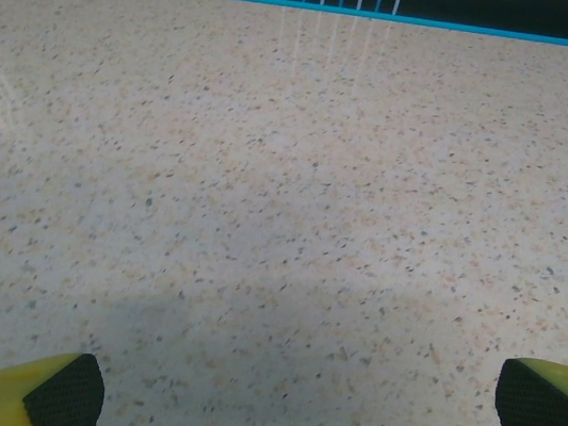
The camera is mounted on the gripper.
(1) If I'm looking through this camera, how far away is the surface at [321, 267]?
[A] 20 cm [B] 41 cm
Solution: A
(2) How far away does the surface at [460, 316] sit from the point where this was shot?
[A] 19 cm [B] 62 cm [C] 34 cm [D] 10 cm
Solution: A
(3) Which one's nearer, the surface at [438, 267] or the surface at [489, 6]?
[A] the surface at [438, 267] [B] the surface at [489, 6]
Solution: A
